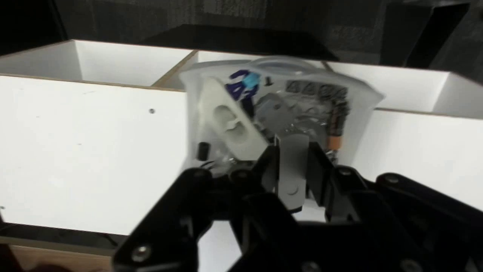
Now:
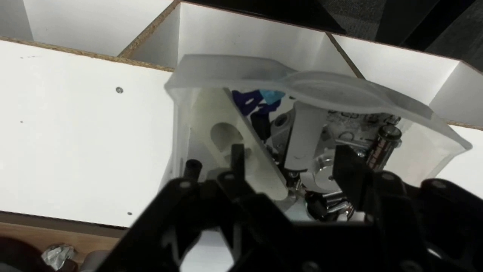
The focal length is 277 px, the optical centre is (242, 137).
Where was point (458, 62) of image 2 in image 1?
[447, 74]
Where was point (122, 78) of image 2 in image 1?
[153, 101]
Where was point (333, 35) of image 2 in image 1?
[328, 62]
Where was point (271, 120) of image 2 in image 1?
[253, 103]
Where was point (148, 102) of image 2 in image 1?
[174, 119]
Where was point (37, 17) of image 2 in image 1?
[88, 75]
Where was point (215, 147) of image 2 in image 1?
[218, 124]
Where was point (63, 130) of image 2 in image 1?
[110, 148]
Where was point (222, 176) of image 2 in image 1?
on the gripper
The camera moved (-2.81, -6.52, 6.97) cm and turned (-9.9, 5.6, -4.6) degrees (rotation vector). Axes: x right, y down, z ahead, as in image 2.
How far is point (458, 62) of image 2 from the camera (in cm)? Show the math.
Match in image 1: (447, 74)
Lens distortion: small
With the camera's turn undone = (447, 74) rotated by (9.9, -5.6, 4.6) degrees = (423, 43)
Disparity in x = 423 - 458 = -35 px
Pixels from centre = 423 - 242 = 181 px
Depth = (focal length * move right - pixels from centre * move ahead) / disparity = (277 * (-2.81) - 181 * 6.97) / (-35) = (-778.37 - 1261.57) / (-35) = -2039.94 / (-35) = 58.3 cm
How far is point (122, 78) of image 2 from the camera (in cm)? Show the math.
Match in image 1: (153, 101)
Lens distortion: small
With the camera's turn undone = (153, 101) rotated by (9.9, -5.6, 4.6) degrees = (123, 39)
Disparity in y = 39 - 78 = -39 px
Pixels from centre = 39 - 137 = -98 px
Depth = (focal length * move down - pixels from centre * move ahead) / disparity = (277 * (-6.52) - (-98) * 6.97) / (-39) = (-1806.04 - (-683.06)) / (-39) = -1122.98 / (-39) = 28.8 cm
